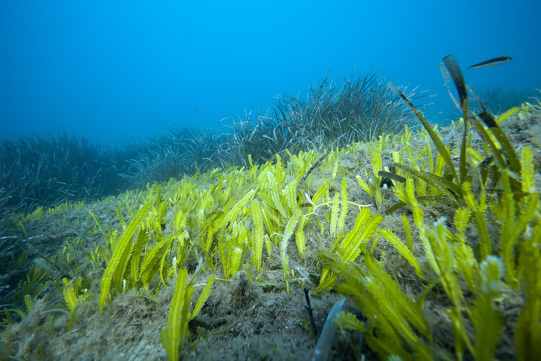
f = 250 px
**Question:** So how long's the distant fish silhouette at [492, 62]? Reply in plain English.
**Answer:** The span of the distant fish silhouette at [492, 62] along its longest direction is 10.2 cm.

**Question:** Depth comparison between the clump of seagrass at [319, 120] and the long seagrass leaf at [464, 108]: which is farther? Reply in plain English.
**Answer:** In this photo, of the clump of seagrass at [319, 120] and the long seagrass leaf at [464, 108], the more distant one is the clump of seagrass.

**Question:** How far does the distant fish silhouette at [492, 62] lie from the point of view of this shot? Reply in plain English.
**Answer:** The camera sees the distant fish silhouette at [492, 62] at a depth of 56.3 cm.

**Question:** Let's figure out how wide the long seagrass leaf at [464, 108] is. Reply in plain English.
**Answer:** The estimated width of the long seagrass leaf at [464, 108] is 0.9 cm.

**Question:** Actual length of the clump of seagrass at [319, 120], please. Reply in plain English.
**Answer:** The object referred to as the clump of seagrass at [319, 120] is roughly 189.6 cm long.

**Question:** Using depth, how far is the clump of seagrass at [319, 120] from the distant fish silhouette at [492, 62]? Reply in plain English.
**Answer:** The distance from the clump of seagrass at [319, 120] to the distant fish silhouette at [492, 62] is 172.0 cm.

